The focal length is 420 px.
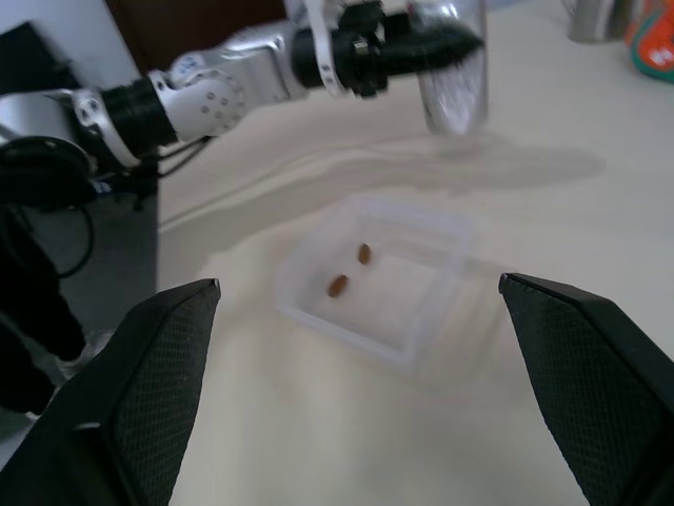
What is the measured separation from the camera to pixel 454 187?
0.374 meters

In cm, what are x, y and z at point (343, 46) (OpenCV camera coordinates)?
(0.9, -14.8, 29.4)

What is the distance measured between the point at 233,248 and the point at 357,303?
0.443 ft

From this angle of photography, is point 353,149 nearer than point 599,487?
No

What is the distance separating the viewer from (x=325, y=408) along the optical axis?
0.776 ft

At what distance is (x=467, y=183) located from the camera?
1.233ft

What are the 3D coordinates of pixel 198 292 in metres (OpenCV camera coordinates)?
(-0.029, 0.008, 0.090)

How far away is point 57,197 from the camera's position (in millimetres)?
316

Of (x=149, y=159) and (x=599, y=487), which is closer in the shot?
(x=599, y=487)

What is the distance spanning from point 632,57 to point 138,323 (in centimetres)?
59.8

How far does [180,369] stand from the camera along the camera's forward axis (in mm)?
76

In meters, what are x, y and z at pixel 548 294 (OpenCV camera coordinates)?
(0.044, 0.008, 0.083)

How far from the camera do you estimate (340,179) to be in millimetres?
416

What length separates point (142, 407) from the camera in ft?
0.202

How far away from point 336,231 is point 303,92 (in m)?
0.118

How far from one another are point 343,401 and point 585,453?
7.04 inches

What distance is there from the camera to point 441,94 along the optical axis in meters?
0.312

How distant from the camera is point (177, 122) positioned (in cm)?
33.0

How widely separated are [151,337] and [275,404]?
7.59 inches

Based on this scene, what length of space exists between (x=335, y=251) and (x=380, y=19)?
175 millimetres

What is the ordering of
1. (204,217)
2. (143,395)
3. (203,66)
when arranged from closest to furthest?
(143,395) < (203,66) < (204,217)

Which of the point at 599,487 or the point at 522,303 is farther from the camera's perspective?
the point at 522,303

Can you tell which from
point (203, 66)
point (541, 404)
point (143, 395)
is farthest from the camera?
point (203, 66)
